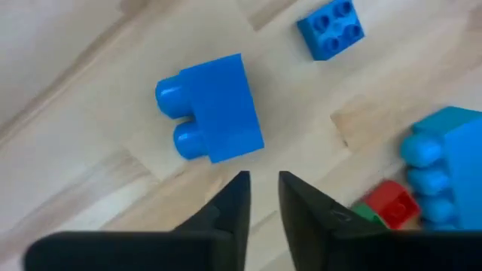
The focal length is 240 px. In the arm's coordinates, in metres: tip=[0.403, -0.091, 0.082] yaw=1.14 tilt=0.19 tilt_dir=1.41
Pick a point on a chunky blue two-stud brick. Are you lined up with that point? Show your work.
Chunky blue two-stud brick: pixel (212, 119)
Spot straight below the gripper: (244, 144)
Offset right in the picture ≈ -0.020 m
Offset up in the picture ≈ 0.017 m
Picture right, in the arm's axes = (cos(yaw), sin(yaw)) = (cos(1.14), sin(1.14)) = (0.418, 0.909)
Picture up, in the arm's axes = (-sin(yaw), cos(yaw)) = (-0.909, 0.418)
Move = offset right × picture right + offset up × picture up = -0.020 × (0.418, 0.909) + 0.017 × (-0.909, 0.418) = (-0.024, -0.011) m
Target = tip + move = (0.403, -0.091) + (-0.024, -0.011) = (0.379, -0.102) m
Distance to move = √((-0.024)² + (-0.011)²) = 0.026 m
Lined up (within 0.02 m)? 0.026 ≥ 0.02, so no
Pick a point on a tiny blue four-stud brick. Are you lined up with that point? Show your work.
Tiny blue four-stud brick: pixel (330, 28)
Spot straight below the gripper: (244, 144)
Offset right in the picture ≈ 0.058 m
Offset up in the picture ≈ 0.072 m
Picture right, in the arm's axes = (cos(yaw), sin(yaw)) = (cos(1.14), sin(1.14)) = (0.418, 0.909)
Picture up, in the arm's axes = (-sin(yaw), cos(yaw)) = (-0.909, 0.418)
Move = offset right × picture right + offset up × picture up = 0.058 × (0.418, 0.909) + 0.072 × (-0.909, 0.418) = (-0.041, 0.083) m
Target = tip + move = (0.403, -0.091) + (-0.041, 0.083) = (0.362, -0.008) m
Distance to move = √((-0.041)² + 0.083²) = 0.093 m
Lined up (within 0.02 m)? 0.093 ≥ 0.02, so no
